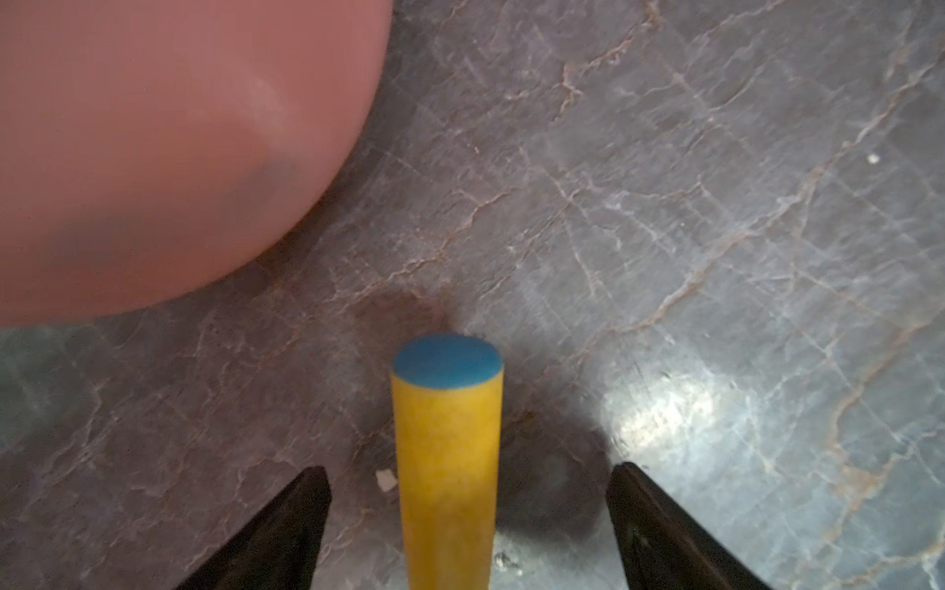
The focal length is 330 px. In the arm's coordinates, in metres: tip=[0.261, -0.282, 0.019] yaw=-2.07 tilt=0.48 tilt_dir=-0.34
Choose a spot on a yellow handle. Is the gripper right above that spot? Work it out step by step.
Yellow handle: at (444, 485)
Going straight down, the gripper lands at: (468, 480)
Offset right in the picture ≈ -0.003 m
Offset up in the picture ≈ 0.011 m
Picture right, in the arm's axes = (cos(yaw), sin(yaw)) = (cos(-2.07), sin(-2.07)) = (-0.479, -0.878)
Picture up, in the arm's axes = (-sin(yaw), cos(yaw)) = (0.878, -0.479)
Move = offset right × picture right + offset up × picture up = -0.003 × (-0.479, -0.878) + 0.011 × (0.878, -0.479) = (0.011, -0.003) m
New position = tip + move = (0.261, -0.282) + (0.011, -0.003) = (0.272, -0.285) m
Length of the move = √(0.011² + (-0.003)²) = 0.011 m
Lined up (within 0.02 m)? 0.011 < 0.02, so yes
